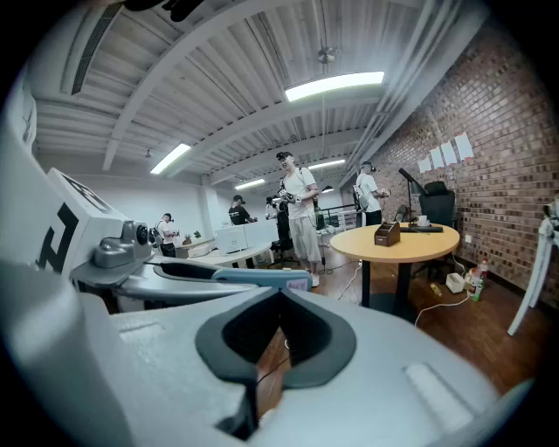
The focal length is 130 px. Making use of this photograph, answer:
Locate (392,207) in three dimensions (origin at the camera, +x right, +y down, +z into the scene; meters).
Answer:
(2.972, -0.402, 2.891)

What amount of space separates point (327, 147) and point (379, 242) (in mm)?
3420

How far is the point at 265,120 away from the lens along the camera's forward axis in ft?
6.467

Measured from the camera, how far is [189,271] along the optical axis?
11.2cm

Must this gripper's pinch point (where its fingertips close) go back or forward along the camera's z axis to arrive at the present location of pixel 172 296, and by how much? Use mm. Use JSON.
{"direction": "back", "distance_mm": 43}

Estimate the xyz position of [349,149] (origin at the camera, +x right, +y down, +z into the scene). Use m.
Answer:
(2.483, -2.640, 4.106)

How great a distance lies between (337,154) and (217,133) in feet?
13.675

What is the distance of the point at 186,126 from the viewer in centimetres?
182.4

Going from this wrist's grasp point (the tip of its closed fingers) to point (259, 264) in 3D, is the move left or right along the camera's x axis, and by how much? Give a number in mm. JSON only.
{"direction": "left", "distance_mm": 477}

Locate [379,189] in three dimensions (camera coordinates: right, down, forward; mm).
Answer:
(3032, -1032, 3452)

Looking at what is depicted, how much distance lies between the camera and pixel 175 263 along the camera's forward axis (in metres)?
0.105

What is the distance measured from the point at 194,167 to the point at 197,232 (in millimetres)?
2031

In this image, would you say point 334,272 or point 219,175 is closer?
point 334,272

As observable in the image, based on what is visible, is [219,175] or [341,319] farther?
[219,175]

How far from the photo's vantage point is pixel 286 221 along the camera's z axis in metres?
2.290

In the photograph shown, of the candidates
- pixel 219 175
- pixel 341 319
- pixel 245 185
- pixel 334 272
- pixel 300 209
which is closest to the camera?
pixel 341 319

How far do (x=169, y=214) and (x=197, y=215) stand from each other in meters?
1.246

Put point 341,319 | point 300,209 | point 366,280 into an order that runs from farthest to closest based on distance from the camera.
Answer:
point 300,209 > point 366,280 > point 341,319

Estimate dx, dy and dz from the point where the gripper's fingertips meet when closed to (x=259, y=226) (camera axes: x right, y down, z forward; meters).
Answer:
(-0.223, -0.008, 1.286)

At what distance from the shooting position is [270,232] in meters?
1.445

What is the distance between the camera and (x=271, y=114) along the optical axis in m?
1.927

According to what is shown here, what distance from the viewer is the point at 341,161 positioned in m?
3.854

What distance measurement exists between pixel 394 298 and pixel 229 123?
3.765 meters

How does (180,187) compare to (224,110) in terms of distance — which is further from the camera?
(180,187)

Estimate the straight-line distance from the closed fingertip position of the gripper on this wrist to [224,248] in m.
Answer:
1.250

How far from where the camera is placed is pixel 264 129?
8.593 feet

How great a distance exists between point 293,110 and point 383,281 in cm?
292.2
